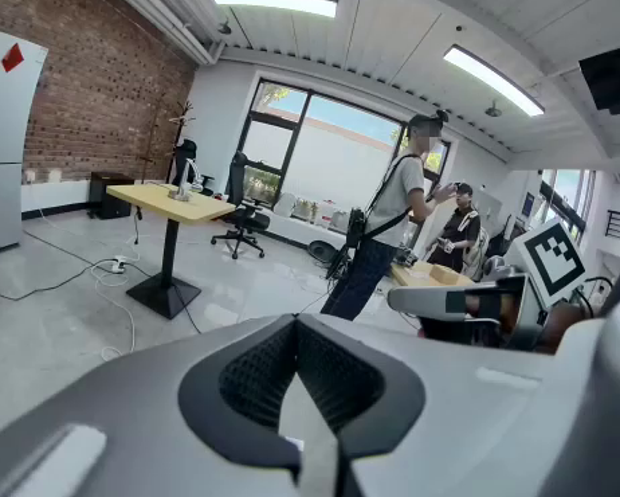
<question>What's the distance to the point at [363, 139] from the camera position? Answer in a sentence.</question>
<answer>Measured from the camera, the point at [363, 139] is 3.14 m away.</answer>
<question>Is it the lamp seen at [180, 191] or the point at [350, 316] that's closer to the camera? Answer in a sentence.</question>
<answer>For the lamp seen at [180, 191] versus the point at [350, 316], closer to the camera is the lamp seen at [180, 191].</answer>
<question>From this vantage point, how far off is the point at [142, 235]? Answer in a sentence.</question>
<answer>Judging by eye, the point at [142, 235] is 1.82 m from the camera.</answer>
<question>The lamp seen at [180, 191] is how far from the point at [328, 143]? Answer in a sentence.</question>
<answer>A string stretched from the point at [328, 143] to the lamp seen at [180, 191] would measure 2.80 m.</answer>
<question>Does the gap between the lens and the point at [407, 167] exceed 2 m?</question>
<answer>no</answer>
<question>Using depth, how far is the point at [350, 316] from the point at [363, 139]? Answer in a sentence.</question>
<answer>The 3D distance between the point at [350, 316] and the point at [363, 139] comes to 2.98 m.</answer>
<question>need distance the point at [407, 167] to the point at [142, 235]
Answer in a sentence.</question>
<answer>The actual distance between the point at [407, 167] and the point at [142, 235] is close to 2.54 m.</answer>
<question>the depth at the point at [405, 87]? Answer in a sentence.</question>
<answer>The distance between the camera and the point at [405, 87] comes out to 2.37 m.</answer>
